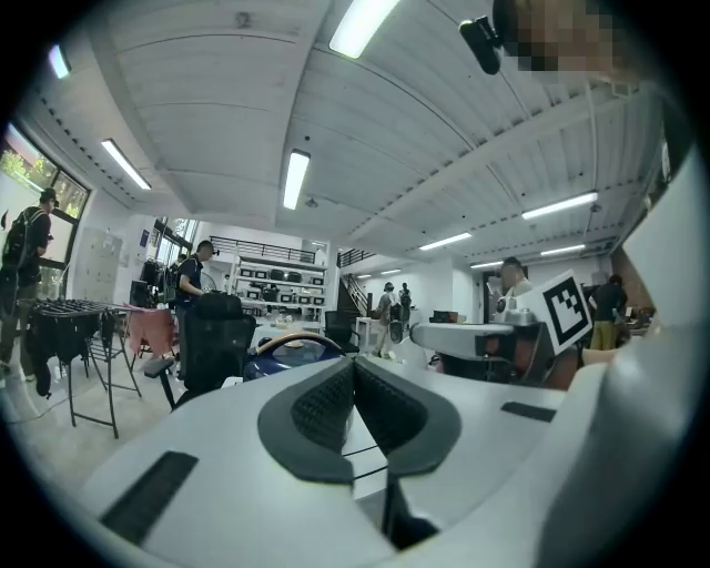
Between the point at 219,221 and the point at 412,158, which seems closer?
the point at 412,158

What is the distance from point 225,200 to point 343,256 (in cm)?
475.1

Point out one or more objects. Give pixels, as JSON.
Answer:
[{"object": "cooker", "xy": [292, 353]}]

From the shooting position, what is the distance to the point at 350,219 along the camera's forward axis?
3.40 metres

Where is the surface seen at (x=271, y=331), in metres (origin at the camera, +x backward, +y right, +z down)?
(-2.202, -1.177, 0.755)

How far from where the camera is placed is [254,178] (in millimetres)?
2050

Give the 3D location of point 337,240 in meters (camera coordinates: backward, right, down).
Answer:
(-4.101, -0.389, -0.963)

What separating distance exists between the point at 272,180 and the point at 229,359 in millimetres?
2384

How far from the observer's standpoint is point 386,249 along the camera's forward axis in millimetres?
4734

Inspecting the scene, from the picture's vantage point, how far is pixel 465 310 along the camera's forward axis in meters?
4.66

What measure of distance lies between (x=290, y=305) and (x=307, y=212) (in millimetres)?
1904

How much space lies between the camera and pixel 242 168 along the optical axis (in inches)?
71.66

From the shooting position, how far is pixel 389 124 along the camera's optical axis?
128.8cm

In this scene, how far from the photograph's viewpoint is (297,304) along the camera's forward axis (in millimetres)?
3258

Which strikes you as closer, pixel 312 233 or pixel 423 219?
pixel 423 219

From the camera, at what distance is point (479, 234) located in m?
3.28

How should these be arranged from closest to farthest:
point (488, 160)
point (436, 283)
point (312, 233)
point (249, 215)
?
point (488, 160), point (249, 215), point (312, 233), point (436, 283)

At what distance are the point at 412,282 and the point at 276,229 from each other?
173.23 inches
